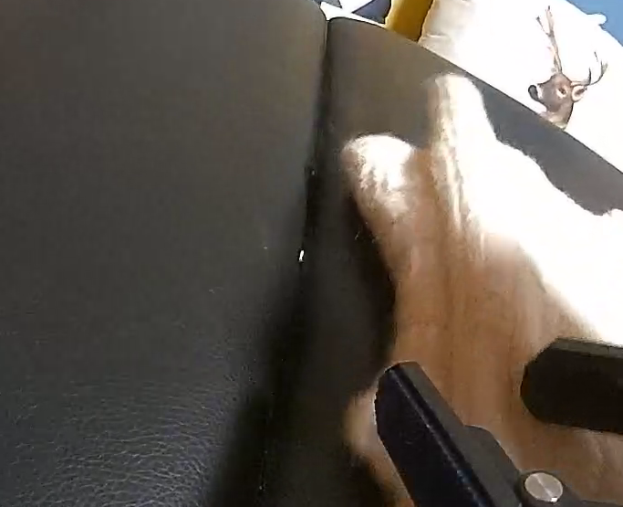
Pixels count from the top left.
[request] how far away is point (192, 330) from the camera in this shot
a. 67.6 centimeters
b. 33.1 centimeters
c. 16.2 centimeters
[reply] c
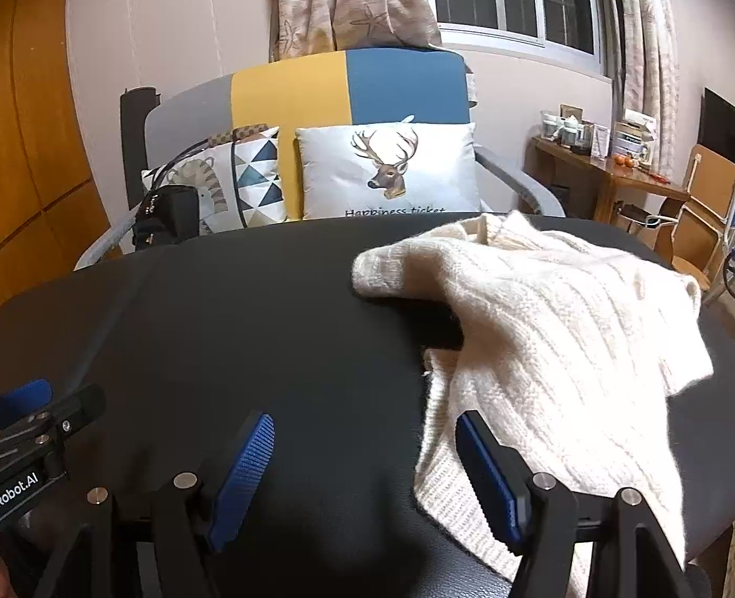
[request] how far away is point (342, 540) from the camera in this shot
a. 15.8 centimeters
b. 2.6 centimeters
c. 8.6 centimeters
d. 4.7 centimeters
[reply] a
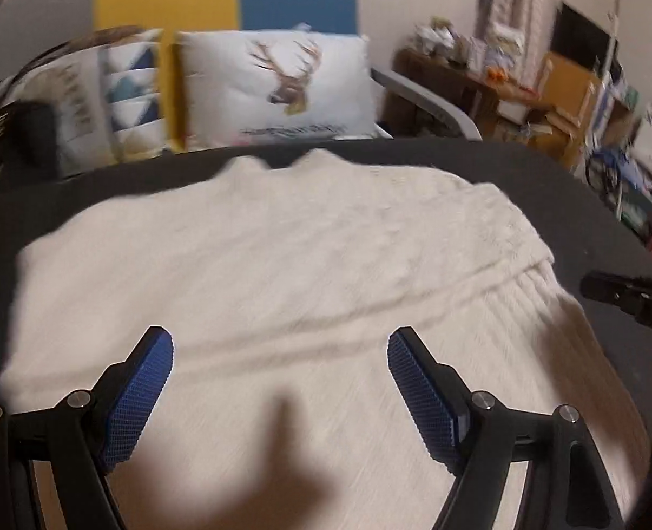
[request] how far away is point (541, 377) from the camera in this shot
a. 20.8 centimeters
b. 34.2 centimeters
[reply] a
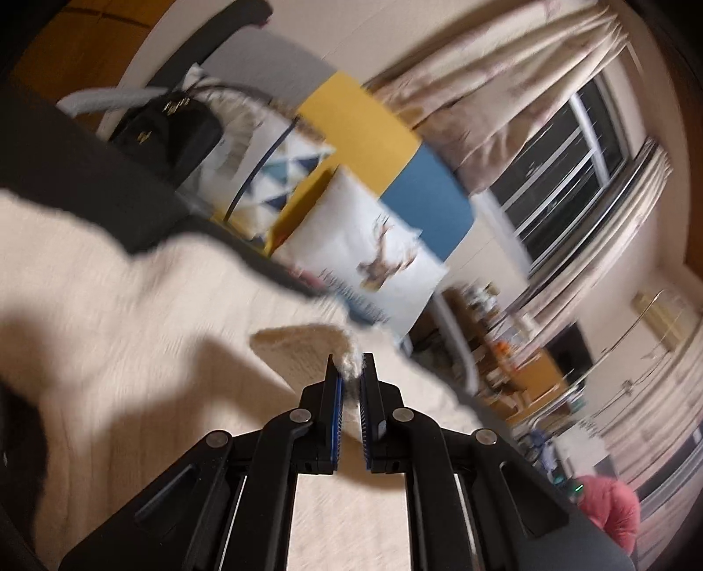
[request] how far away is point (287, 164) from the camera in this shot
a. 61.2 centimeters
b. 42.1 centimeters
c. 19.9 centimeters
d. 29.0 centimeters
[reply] a
